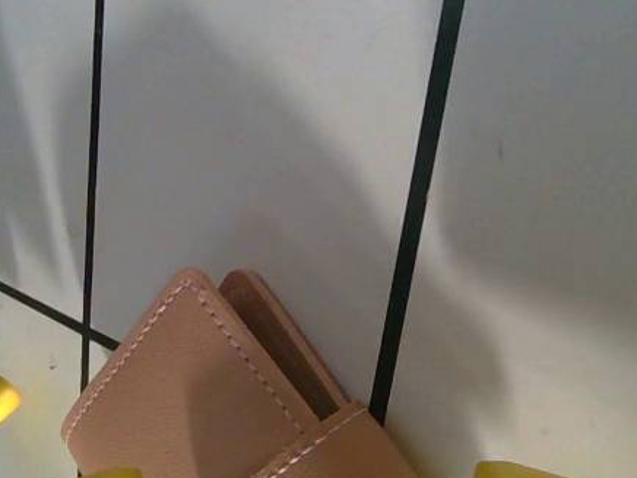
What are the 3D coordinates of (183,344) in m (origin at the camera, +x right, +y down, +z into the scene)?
(-0.028, 0.022, 0.117)

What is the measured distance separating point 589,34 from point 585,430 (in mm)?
63

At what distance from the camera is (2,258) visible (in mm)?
198

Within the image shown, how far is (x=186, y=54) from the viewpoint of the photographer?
13.9 cm

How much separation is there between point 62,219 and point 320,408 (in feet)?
0.355

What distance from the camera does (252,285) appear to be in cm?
12.8

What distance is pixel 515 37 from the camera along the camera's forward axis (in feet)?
0.319

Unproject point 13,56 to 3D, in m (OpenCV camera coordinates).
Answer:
(-0.096, -0.058, 0.181)

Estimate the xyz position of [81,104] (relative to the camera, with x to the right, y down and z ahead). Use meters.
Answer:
(-0.068, -0.038, 0.164)

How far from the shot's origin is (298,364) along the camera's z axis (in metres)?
0.117

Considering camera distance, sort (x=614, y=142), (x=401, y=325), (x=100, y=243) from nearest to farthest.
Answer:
(x=614, y=142), (x=401, y=325), (x=100, y=243)

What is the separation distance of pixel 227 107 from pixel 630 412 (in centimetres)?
10.0

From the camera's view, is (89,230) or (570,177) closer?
(570,177)

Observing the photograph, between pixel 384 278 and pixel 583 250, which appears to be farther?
pixel 384 278

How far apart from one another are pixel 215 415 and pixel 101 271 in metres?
0.073

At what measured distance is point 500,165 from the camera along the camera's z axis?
3.93 inches

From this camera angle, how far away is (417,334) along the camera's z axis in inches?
4.36

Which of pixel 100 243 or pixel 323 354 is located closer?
pixel 323 354

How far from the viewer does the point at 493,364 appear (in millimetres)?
103

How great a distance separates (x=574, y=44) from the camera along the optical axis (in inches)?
3.64

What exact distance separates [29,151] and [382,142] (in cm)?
12.5

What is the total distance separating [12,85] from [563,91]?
0.541 feet

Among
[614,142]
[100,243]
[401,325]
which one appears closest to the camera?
[614,142]
